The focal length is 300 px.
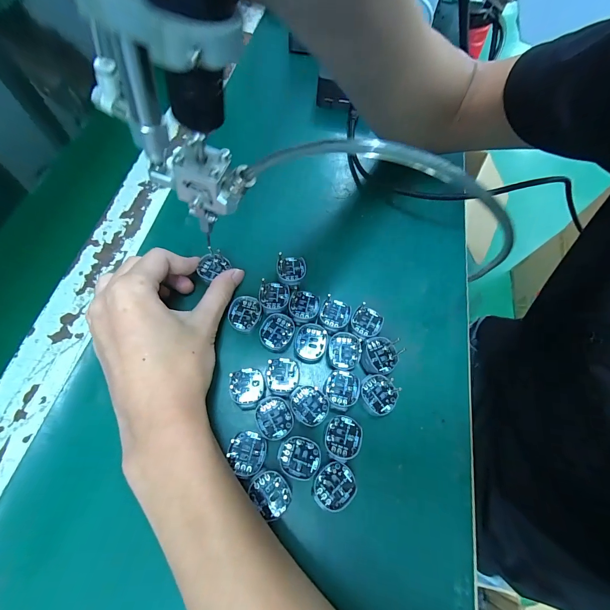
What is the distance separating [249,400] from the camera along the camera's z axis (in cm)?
21.4

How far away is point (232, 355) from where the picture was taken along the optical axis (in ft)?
0.751

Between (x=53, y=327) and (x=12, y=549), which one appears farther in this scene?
(x=53, y=327)

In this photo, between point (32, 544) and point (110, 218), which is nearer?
point (32, 544)

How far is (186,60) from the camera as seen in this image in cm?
10.0

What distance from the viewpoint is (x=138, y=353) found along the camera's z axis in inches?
6.99

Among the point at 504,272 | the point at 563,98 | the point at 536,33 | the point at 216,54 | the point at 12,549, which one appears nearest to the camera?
the point at 216,54

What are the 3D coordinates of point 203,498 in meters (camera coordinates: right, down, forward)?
(-0.051, 0.097, 0.153)

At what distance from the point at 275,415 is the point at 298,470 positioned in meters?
0.038

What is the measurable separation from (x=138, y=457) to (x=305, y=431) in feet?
0.331

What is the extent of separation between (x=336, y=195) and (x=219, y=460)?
0.257 metres

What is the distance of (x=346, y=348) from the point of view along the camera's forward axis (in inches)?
9.24

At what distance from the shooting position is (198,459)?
163 millimetres

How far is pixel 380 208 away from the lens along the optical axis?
31.1cm

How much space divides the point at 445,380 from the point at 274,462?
141 millimetres

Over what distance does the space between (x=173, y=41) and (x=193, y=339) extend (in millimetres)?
150

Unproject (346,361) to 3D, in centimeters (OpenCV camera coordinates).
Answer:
(3.1, 4.3, 23.1)

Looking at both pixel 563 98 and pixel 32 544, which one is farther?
pixel 563 98

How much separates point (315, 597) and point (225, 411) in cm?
11.2

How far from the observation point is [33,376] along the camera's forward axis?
0.724ft

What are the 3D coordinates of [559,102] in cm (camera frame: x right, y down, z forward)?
(16.8, -13.4, 20.0)

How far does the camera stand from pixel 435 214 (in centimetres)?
30.2

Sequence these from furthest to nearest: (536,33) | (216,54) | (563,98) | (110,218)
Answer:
1. (536,33)
2. (110,218)
3. (563,98)
4. (216,54)
